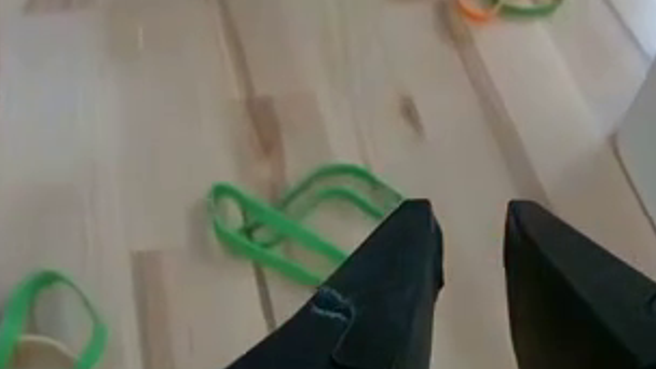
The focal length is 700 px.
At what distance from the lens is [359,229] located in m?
0.29

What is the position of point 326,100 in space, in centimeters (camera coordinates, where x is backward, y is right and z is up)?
(-32.3, 0.0, 3.9)

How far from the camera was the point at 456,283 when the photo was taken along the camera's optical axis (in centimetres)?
28.3

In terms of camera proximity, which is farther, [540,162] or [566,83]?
[566,83]

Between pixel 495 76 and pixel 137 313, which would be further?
pixel 495 76

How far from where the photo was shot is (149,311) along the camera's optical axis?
0.27m

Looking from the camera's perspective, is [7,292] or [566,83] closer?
[7,292]

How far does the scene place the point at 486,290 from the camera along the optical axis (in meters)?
0.28

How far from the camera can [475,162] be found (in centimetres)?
31.3

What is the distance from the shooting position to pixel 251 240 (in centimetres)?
28.5

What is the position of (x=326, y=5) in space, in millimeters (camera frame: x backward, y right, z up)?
(-353, 0, 91)

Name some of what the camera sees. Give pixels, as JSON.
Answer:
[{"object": "green band", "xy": [301, 212]}]

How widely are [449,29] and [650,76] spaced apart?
0.349 ft

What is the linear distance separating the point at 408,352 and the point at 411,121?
0.852 ft

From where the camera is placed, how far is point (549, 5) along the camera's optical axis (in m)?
0.36

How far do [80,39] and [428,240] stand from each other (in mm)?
277

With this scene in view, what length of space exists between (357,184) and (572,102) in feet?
0.40

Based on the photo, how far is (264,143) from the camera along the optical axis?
309 mm
